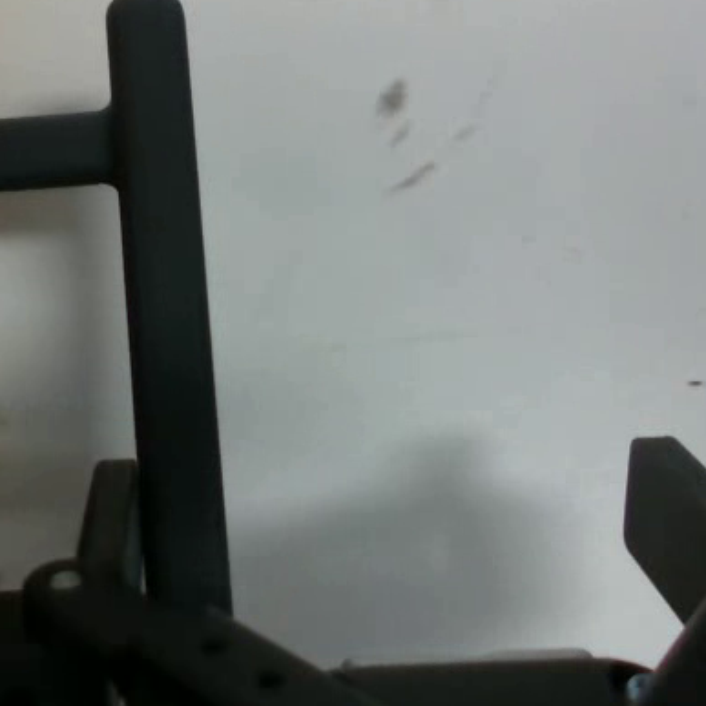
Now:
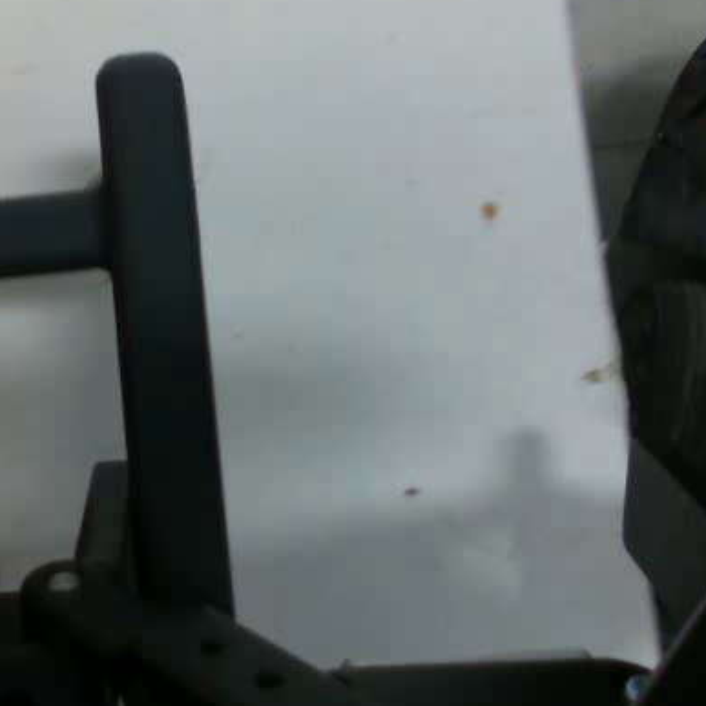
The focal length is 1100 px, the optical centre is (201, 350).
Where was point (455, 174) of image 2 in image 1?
out of view
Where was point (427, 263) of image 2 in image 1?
[705, 174]
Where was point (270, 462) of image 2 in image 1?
[560, 356]
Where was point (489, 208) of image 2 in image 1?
out of view
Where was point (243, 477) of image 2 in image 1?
[534, 369]
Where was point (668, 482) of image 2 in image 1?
on the gripper
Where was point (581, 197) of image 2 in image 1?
out of view
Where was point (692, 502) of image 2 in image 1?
on the gripper
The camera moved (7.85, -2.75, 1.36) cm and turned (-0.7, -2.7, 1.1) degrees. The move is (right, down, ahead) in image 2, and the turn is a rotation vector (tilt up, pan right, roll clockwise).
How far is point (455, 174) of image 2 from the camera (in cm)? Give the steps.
In image 1: out of view, so can't triangulate
Estimated depth ≈ 23.9 cm
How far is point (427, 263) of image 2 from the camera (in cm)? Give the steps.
In image 1: (705, 174)
Lens distortion: too large to triangulate
Estimated depth ≈ 23.7 cm
